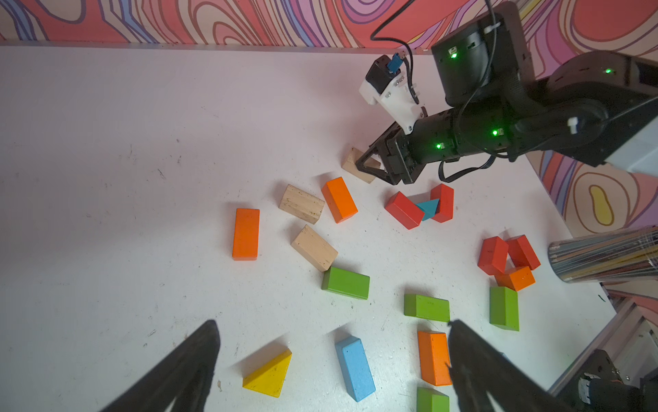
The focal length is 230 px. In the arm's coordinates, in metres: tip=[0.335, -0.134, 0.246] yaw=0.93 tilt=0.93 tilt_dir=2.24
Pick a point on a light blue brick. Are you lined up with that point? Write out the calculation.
Light blue brick: pixel (353, 361)
Spot straight below the gripper: (271, 317)
Error right in the image ≈ 0.102 m
Error up in the image ≈ -0.046 m
Image right, in the arm's axes = (cos(yaw), sin(yaw)) = (cos(0.93), sin(0.93)) = (0.598, 0.802)
Image up, in the arm's axes = (-sin(yaw), cos(yaw)) = (-0.802, 0.598)
Move = error right × image right + error up × image up = 0.102 × (0.598, 0.802) + (-0.046) × (-0.802, 0.598) = (0.098, 0.054) m
Target = tip + move = (0.335, -0.134) + (0.098, 0.054) = (0.433, -0.080) m
Length of the move = √(0.098² + 0.054²) = 0.112 m
Lined up (within 0.02 m)? 0.112 ≥ 0.02, so no
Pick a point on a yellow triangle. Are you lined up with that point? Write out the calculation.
Yellow triangle: pixel (266, 379)
Spot straight below the gripper: (271, 317)
Error right in the image ≈ -0.002 m
Error up in the image ≈ -0.058 m
Image right, in the arm's axes = (cos(yaw), sin(yaw)) = (cos(0.93), sin(0.93)) = (0.598, 0.802)
Image up, in the arm's axes = (-sin(yaw), cos(yaw)) = (-0.802, 0.598)
Move = error right × image right + error up × image up = -0.002 × (0.598, 0.802) + (-0.058) × (-0.802, 0.598) = (0.045, -0.036) m
Target = tip + move = (0.335, -0.134) + (0.045, -0.036) = (0.380, -0.170) m
Length of the move = √(0.045² + (-0.036)²) = 0.058 m
Lined up (within 0.02 m)? 0.058 ≥ 0.02, so no
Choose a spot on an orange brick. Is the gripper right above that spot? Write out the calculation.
Orange brick: pixel (433, 341)
Spot straight below the gripper: (271, 317)
Error right in the image ≈ 0.224 m
Error up in the image ≈ -0.030 m
Image right, in the arm's axes = (cos(yaw), sin(yaw)) = (cos(0.93), sin(0.93)) = (0.598, 0.802)
Image up, in the arm's axes = (-sin(yaw), cos(yaw)) = (-0.802, 0.598)
Move = error right × image right + error up × image up = 0.224 × (0.598, 0.802) + (-0.030) × (-0.802, 0.598) = (0.158, 0.162) m
Target = tip + move = (0.335, -0.134) + (0.158, 0.162) = (0.493, 0.028) m
Length of the move = √(0.158² + 0.162²) = 0.226 m
Lined up (within 0.02 m)? 0.226 ≥ 0.02, so no
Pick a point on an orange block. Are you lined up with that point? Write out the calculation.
Orange block: pixel (341, 205)
Spot straight below the gripper: (271, 317)
Error right in the image ≈ 0.088 m
Error up in the image ≈ 0.147 m
Image right, in the arm's axes = (cos(yaw), sin(yaw)) = (cos(0.93), sin(0.93)) = (0.598, 0.802)
Image up, in the arm's axes = (-sin(yaw), cos(yaw)) = (-0.802, 0.598)
Move = error right × image right + error up × image up = 0.088 × (0.598, 0.802) + 0.147 × (-0.802, 0.598) = (-0.065, 0.158) m
Target = tip + move = (0.335, -0.134) + (-0.065, 0.158) = (0.270, 0.024) m
Length of the move = √((-0.065)² + 0.158²) = 0.171 m
Lined up (within 0.02 m)? 0.171 ≥ 0.02, so no
